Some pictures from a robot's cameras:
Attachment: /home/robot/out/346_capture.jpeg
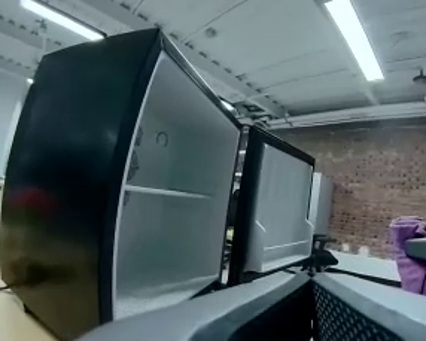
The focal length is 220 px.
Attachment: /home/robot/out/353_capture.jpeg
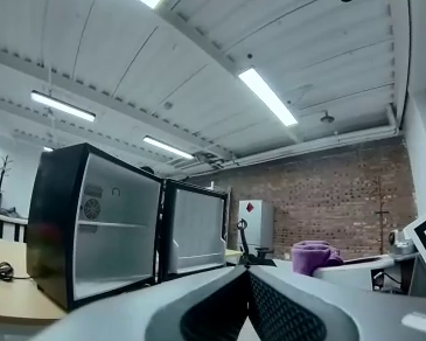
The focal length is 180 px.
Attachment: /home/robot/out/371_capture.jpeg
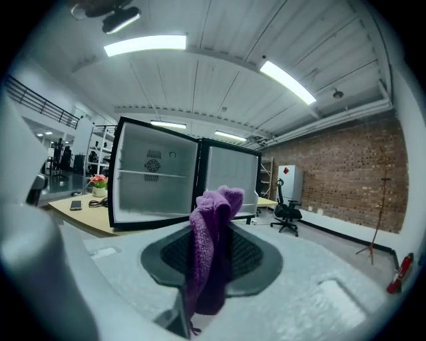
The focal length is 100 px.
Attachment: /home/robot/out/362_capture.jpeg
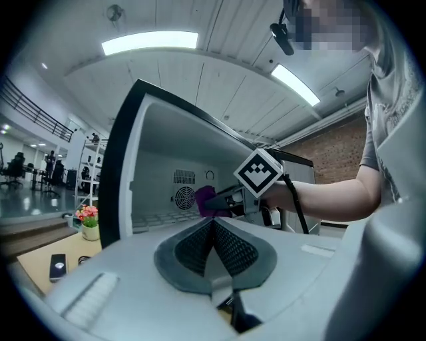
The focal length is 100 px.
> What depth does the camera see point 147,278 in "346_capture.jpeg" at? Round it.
Close to 56 cm.
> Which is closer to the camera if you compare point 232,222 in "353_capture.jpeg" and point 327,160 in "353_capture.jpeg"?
The closer one is point 327,160 in "353_capture.jpeg".
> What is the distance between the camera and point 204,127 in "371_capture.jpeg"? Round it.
Roughly 344 cm.
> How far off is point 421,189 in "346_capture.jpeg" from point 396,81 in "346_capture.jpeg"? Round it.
roughly 161 cm
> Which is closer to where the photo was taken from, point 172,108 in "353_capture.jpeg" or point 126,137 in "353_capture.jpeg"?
Should be point 172,108 in "353_capture.jpeg".
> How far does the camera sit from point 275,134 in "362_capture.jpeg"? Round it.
310 cm from the camera.
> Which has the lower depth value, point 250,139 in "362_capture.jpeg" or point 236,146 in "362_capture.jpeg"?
Pretty sure it's point 236,146 in "362_capture.jpeg".
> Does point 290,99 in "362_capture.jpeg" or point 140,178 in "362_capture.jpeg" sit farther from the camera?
That's point 290,99 in "362_capture.jpeg".
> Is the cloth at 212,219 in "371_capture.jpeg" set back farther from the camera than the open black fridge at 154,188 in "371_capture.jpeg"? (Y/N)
N
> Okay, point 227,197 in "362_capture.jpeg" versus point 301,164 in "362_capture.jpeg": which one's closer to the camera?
It looks like point 227,197 in "362_capture.jpeg" is nearer.
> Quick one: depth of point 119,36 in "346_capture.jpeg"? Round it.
It's 34 cm away.
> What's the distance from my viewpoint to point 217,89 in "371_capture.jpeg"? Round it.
Approximately 183 cm.
